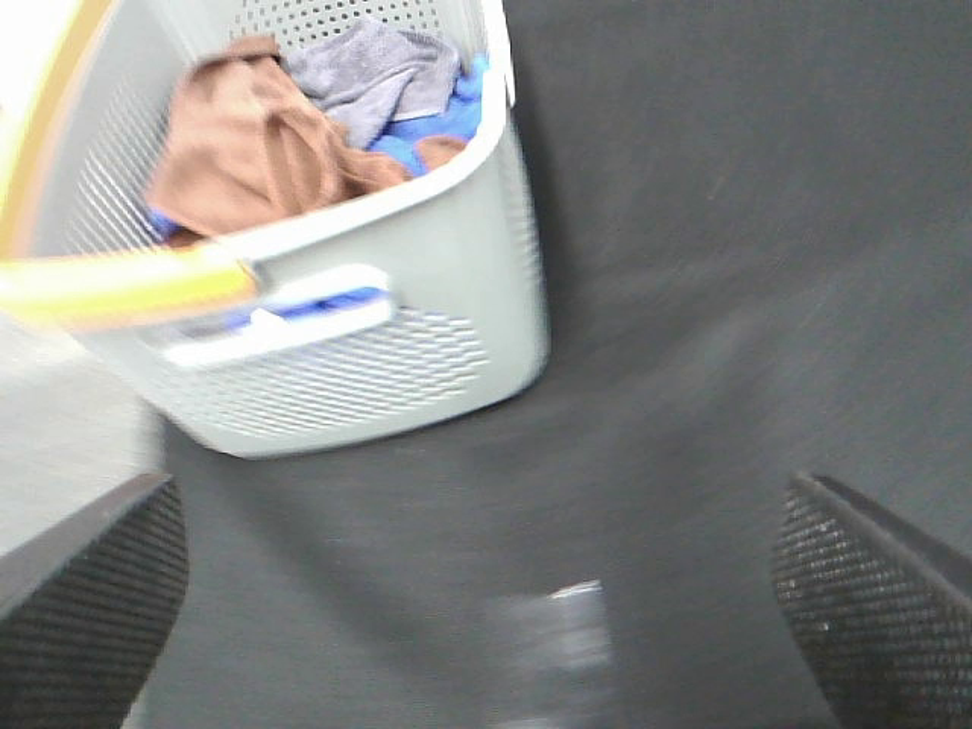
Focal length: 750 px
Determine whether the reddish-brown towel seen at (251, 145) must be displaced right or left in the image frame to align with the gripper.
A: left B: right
B: right

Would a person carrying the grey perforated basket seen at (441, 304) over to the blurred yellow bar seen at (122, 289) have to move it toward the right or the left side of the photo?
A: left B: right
A: left

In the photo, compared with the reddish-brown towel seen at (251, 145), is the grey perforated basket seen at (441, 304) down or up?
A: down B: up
A: down

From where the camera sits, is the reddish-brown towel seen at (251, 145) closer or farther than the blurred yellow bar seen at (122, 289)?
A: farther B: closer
A: farther

